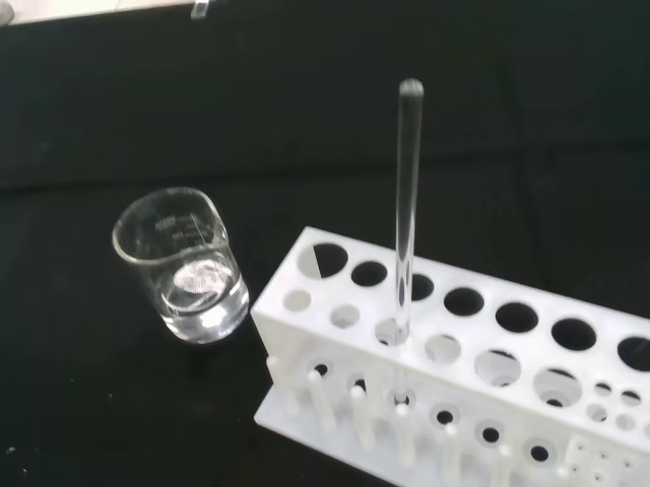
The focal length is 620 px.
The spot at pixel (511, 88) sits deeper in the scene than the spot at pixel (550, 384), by 212mm.
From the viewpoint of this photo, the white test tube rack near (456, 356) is 332mm away.
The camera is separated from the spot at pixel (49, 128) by 669mm.
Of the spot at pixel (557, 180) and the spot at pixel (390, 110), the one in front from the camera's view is the spot at pixel (557, 180).
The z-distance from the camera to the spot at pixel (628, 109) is 553mm.
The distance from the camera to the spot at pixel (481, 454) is 363mm.
